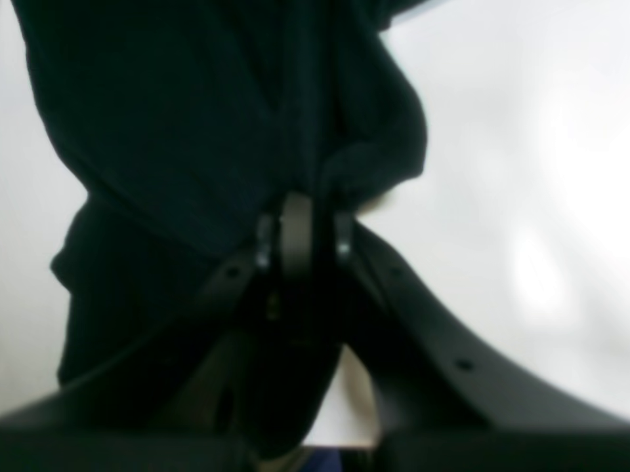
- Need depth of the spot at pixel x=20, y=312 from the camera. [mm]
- 269mm.
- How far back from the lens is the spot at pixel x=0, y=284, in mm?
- 279mm.
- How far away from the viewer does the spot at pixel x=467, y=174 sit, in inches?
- 6in.
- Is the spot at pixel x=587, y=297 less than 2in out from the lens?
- No.
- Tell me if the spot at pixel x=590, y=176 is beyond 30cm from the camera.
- No.
